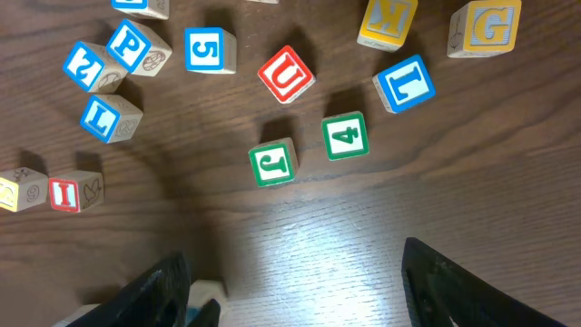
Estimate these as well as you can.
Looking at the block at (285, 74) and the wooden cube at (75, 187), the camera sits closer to the block.
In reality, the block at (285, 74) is 3.1 cm wide.
